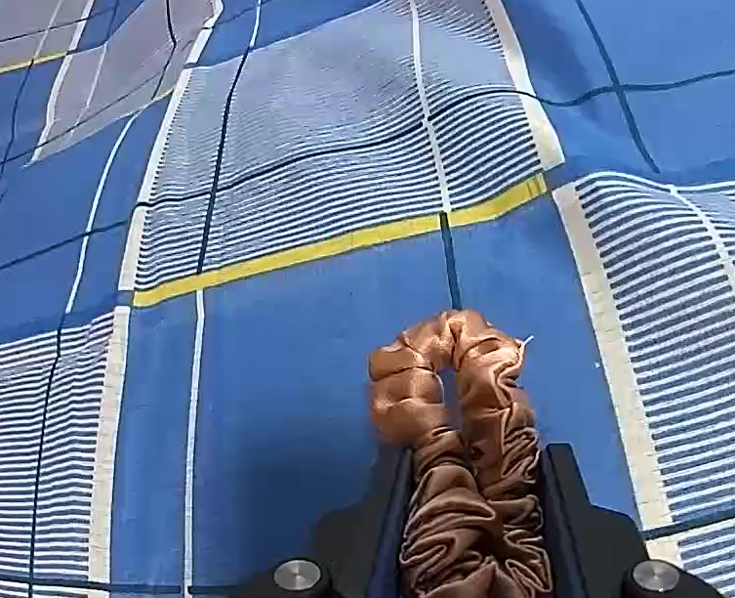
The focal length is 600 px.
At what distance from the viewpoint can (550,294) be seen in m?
0.173

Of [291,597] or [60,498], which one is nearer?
[291,597]

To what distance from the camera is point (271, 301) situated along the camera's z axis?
20.9 cm

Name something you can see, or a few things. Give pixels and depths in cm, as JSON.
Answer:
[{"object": "checked bedspread", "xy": [683, 59], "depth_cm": 19.9}]

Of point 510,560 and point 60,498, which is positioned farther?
point 60,498

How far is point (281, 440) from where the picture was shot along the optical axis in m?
0.181

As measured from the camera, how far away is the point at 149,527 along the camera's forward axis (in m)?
0.181

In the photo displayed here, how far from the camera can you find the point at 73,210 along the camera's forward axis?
0.287 metres

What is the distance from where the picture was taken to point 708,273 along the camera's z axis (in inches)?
5.81

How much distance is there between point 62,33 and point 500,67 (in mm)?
457

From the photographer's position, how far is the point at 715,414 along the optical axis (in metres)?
0.136

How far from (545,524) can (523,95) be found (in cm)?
16.2

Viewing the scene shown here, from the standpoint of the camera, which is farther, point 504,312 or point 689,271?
point 504,312

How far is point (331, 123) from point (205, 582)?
18.2 cm

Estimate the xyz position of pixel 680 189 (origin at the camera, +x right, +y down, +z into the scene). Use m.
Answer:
(0.101, -0.036, 0.173)

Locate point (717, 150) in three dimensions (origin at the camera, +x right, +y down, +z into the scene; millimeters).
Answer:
(120, -52, 178)

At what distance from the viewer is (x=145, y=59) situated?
1.301ft

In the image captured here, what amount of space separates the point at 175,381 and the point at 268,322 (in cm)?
4.1
